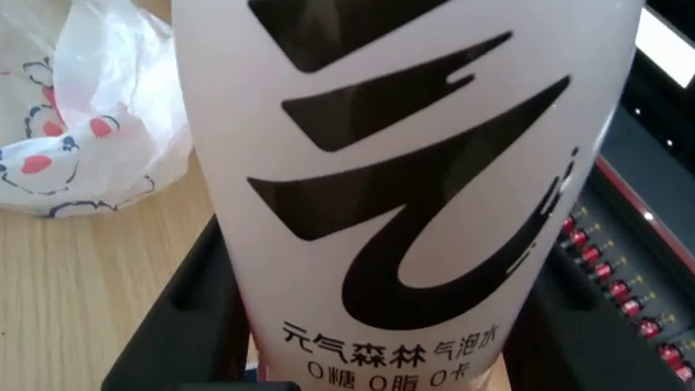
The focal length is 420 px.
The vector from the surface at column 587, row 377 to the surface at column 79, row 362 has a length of 20.1 cm.
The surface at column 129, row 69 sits 30.6 cm from the camera.
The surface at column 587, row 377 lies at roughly 6.6 cm from the camera.
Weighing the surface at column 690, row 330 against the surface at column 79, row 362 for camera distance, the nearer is the surface at column 79, row 362.
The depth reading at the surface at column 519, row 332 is 8.7 cm.
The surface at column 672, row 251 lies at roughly 165.2 cm from the camera.
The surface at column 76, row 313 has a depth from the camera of 19.3 cm.
